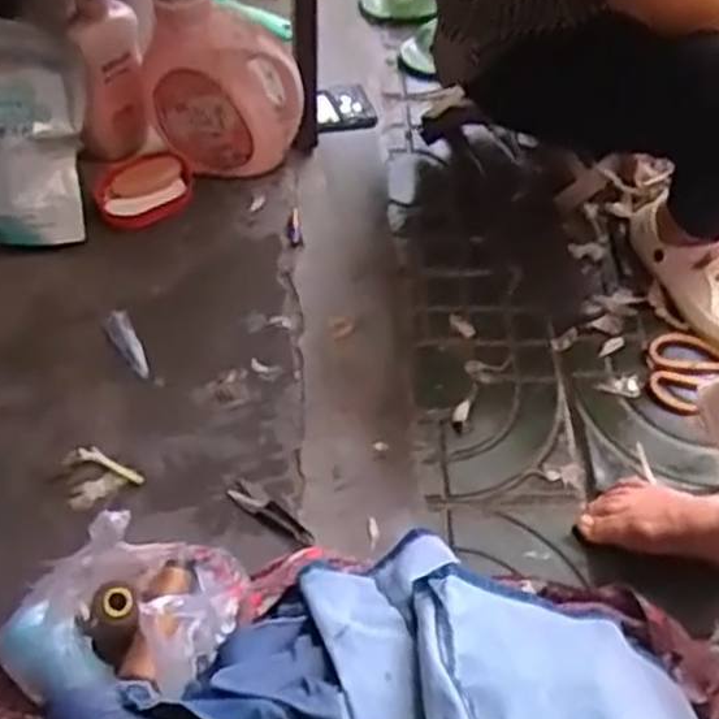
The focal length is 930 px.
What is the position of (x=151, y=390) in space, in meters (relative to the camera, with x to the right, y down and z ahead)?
(-0.225, 0.034, 1.001)

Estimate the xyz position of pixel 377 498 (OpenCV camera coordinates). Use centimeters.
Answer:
(1.9, 14.5, 96.6)

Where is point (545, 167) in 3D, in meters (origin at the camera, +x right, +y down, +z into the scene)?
(0.248, -0.257, 1.248)

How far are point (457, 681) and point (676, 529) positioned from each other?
367mm

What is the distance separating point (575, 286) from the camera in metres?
1.15

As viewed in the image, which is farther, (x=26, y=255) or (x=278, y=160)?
(x=278, y=160)

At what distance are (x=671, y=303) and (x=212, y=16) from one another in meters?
0.62

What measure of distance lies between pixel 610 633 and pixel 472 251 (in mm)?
581

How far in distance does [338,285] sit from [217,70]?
27.5 cm

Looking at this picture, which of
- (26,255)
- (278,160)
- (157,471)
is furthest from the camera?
(278,160)

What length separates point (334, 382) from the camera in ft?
3.33

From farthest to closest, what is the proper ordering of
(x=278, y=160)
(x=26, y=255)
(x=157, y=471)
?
(x=278, y=160) > (x=26, y=255) > (x=157, y=471)

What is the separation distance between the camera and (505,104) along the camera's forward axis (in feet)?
3.96

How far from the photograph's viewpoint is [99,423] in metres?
0.98

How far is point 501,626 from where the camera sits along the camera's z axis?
718 mm

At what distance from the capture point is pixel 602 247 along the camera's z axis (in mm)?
1183

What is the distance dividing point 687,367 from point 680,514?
22.5 cm

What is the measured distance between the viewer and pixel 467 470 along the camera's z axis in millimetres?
1014

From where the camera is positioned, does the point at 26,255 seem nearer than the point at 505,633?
No

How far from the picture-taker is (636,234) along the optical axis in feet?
3.84

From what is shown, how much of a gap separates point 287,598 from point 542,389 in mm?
408

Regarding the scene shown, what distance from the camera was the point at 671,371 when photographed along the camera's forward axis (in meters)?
1.08

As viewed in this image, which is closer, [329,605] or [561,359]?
[329,605]
